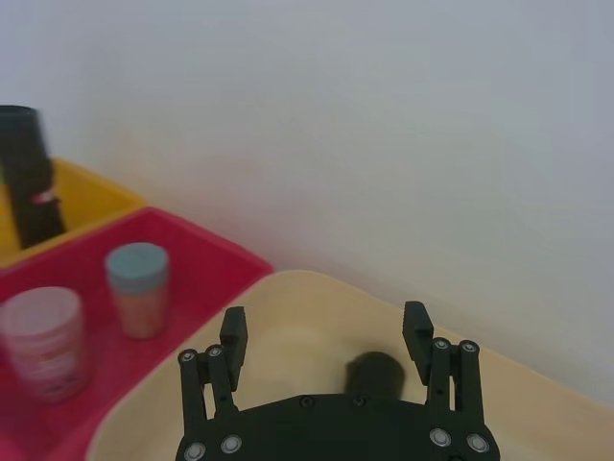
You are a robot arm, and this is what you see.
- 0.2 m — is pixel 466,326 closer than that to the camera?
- no
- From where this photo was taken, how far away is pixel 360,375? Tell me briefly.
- Maybe 0.331 m.
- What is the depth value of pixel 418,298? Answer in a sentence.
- The depth is 0.387 m.
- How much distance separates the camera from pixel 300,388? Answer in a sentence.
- I'd say 0.350 m.
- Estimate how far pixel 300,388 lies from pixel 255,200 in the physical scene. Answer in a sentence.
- I get 0.208 m.
